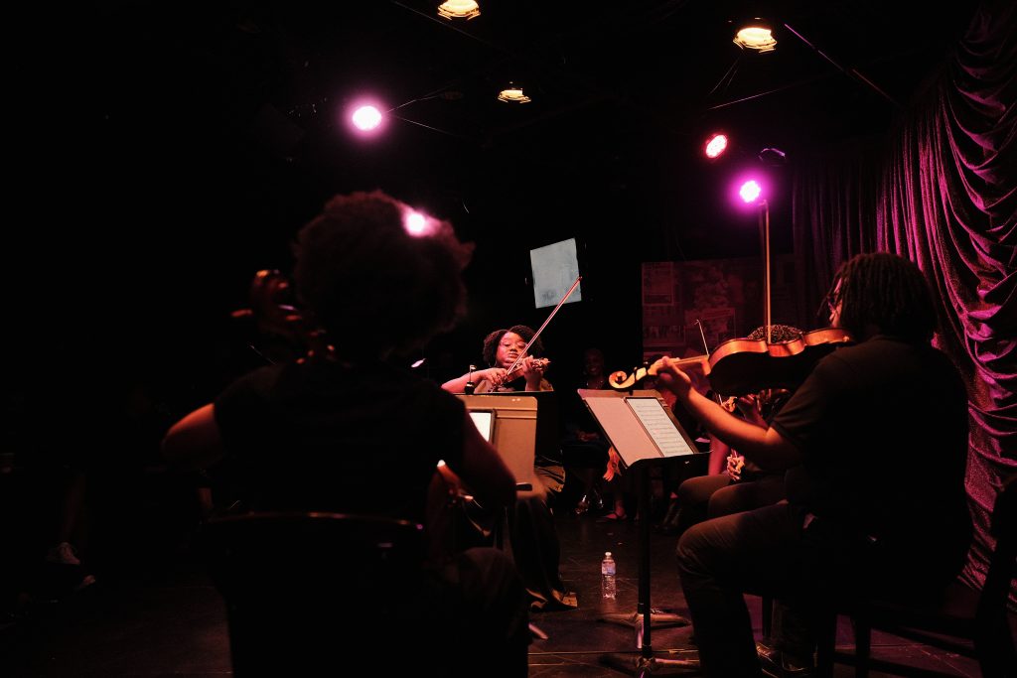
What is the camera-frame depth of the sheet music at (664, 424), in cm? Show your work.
Opposite edges: (627, 398), (694, 454)
True span parallel to the image plane ≈ 37.0 cm
Span in the image = sqrt((694 - 627)^2 + (454 - 398)^2) = 87 px
Focal length ≈ 740 px
Distance = focal length * true span / span in the image = 740 * 37.0 / 87 = 314.7 cm
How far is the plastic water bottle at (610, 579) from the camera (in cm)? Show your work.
Opposite edges: (608, 551), (609, 601)
True span parallel to the image plane ≈ 30.4 cm
Span in the image = sqrt((609 - 608)^2 + (601 - 551)^2) = 50 px
Distance = focal length * true span / span in the image = 740 * 30.4 / 50 = 449.9 cm
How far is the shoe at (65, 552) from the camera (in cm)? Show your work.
Opposite edges: (45, 558), (80, 558)
True span parallel to the image plane ≈ 21.8 cm
Span in the image = 80 - 45 = 35 px
Distance = focal length * true span / span in the image = 740 * 21.8 / 35 = 460.9 cm
